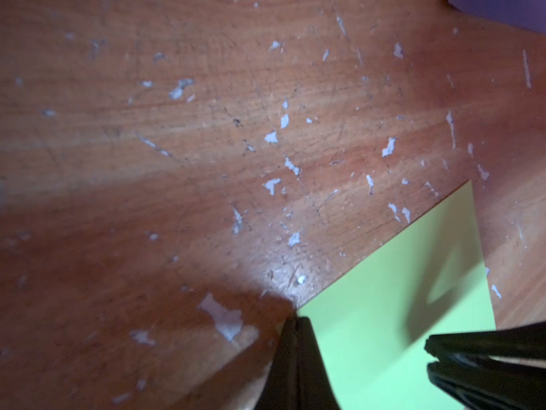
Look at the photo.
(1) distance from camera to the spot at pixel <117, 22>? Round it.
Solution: 7 cm
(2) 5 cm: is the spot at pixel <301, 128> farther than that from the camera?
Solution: yes
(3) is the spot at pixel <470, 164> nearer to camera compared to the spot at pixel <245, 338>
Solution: no
